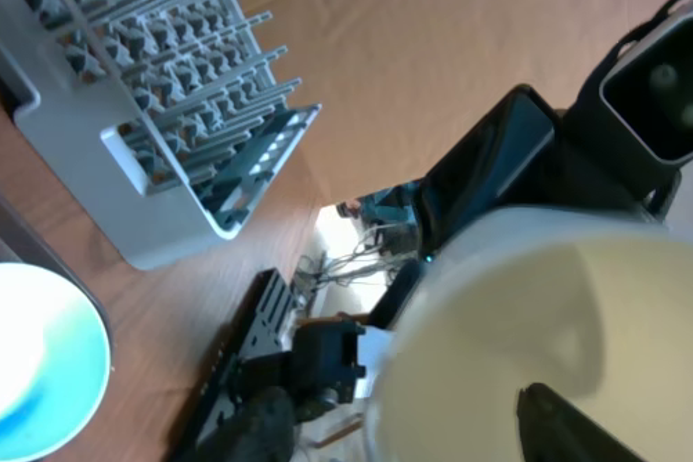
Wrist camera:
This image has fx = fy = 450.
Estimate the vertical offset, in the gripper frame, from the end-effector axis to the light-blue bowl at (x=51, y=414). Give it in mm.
Down: 163 mm
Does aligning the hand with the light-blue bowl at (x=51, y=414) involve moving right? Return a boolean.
False
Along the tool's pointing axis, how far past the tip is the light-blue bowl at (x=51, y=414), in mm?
Approximately 151 mm
